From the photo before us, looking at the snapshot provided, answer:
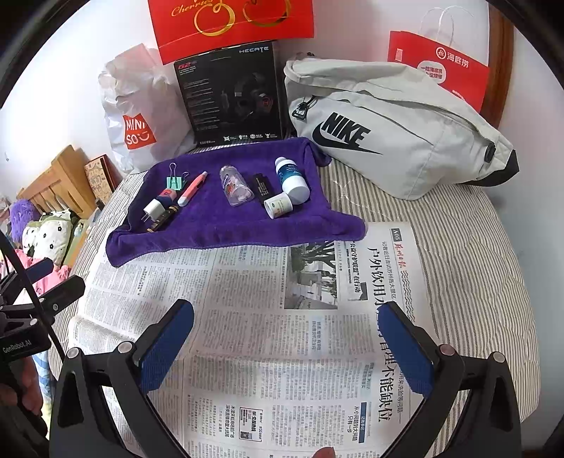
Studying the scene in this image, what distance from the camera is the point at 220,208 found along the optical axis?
335 millimetres

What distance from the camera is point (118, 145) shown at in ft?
1.252

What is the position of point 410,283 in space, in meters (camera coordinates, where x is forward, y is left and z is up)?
(0.234, -0.153, -0.054)

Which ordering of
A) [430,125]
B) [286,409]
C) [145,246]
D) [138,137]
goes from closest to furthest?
[286,409], [430,125], [145,246], [138,137]

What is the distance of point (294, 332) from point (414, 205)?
0.915ft

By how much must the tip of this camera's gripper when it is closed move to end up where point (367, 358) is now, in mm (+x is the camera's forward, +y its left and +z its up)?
(54, -80, -82)

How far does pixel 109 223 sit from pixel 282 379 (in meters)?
0.463

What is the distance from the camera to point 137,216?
325 mm

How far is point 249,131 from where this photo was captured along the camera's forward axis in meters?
0.441

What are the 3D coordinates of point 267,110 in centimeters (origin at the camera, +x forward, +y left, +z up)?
(39.7, 4.0, 27.2)

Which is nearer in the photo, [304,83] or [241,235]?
[241,235]

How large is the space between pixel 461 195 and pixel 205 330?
1.631ft

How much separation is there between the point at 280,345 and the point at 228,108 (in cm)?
44.9

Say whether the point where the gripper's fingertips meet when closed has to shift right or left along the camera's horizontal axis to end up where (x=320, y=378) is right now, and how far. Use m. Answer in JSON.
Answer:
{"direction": "right", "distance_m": 0.032}

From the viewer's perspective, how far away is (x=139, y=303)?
0.810 feet

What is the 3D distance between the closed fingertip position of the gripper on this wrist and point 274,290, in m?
0.126

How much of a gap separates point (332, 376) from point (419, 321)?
119 millimetres

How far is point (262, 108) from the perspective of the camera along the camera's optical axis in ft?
1.284

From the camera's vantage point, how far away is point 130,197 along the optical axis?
0.401 m

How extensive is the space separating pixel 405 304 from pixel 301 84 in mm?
396

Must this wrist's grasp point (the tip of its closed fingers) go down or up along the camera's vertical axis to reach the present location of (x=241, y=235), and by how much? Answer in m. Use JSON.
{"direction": "up", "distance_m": 0.042}

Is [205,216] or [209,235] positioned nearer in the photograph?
[209,235]

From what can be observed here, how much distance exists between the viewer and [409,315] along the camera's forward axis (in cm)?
21.2

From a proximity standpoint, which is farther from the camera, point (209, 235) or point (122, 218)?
point (122, 218)

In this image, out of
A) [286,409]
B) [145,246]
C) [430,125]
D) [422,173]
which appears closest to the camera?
[286,409]

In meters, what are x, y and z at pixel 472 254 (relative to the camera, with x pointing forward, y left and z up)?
(0.250, -0.294, -0.023)

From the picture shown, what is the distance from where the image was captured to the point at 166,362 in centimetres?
7.0
